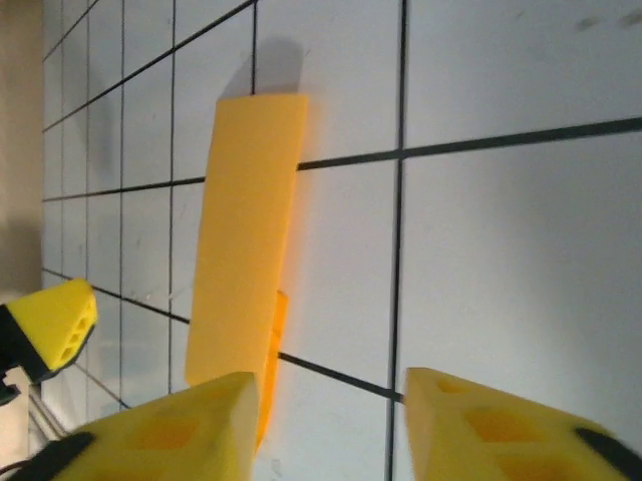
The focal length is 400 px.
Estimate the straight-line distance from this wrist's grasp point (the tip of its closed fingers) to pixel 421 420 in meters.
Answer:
0.024

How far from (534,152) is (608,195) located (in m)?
0.025

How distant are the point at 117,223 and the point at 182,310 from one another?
0.469 ft

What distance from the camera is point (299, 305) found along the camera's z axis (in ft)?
0.668

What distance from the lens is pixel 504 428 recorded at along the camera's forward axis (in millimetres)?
71

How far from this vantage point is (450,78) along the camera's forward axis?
14.6 cm

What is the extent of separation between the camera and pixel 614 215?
0.113 metres

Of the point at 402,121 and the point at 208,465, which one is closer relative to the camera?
the point at 208,465

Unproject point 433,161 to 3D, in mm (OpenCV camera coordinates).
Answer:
(43, -32, 151)

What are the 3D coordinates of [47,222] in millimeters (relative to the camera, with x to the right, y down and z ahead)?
(-391, -31, 562)

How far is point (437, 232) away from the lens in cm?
15.0

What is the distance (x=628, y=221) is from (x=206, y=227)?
217mm

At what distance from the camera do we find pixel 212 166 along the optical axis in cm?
25.1

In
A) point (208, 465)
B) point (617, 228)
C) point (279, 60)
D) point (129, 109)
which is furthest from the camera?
point (129, 109)

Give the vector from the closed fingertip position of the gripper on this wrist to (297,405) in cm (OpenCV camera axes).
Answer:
(-1.4, 4.9, 11.3)

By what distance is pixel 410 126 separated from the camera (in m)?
0.158

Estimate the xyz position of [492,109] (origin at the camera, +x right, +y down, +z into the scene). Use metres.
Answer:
(0.059, -0.047, 0.136)

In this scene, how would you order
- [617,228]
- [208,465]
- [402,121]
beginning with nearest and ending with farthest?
[208,465], [617,228], [402,121]

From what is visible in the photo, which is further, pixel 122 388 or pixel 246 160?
pixel 122 388

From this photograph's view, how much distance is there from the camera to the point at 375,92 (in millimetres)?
169

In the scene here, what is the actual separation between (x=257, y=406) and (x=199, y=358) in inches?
7.19

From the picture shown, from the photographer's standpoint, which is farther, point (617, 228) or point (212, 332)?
point (212, 332)

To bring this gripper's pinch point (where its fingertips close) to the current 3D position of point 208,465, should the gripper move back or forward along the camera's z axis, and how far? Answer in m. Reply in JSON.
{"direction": "back", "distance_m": 0.034}

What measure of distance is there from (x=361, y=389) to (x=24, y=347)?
0.241 m

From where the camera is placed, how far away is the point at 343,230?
0.599 ft

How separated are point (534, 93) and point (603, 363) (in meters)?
0.085

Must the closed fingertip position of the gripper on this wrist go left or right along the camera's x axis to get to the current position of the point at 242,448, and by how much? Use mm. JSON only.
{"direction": "left", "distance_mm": 18}
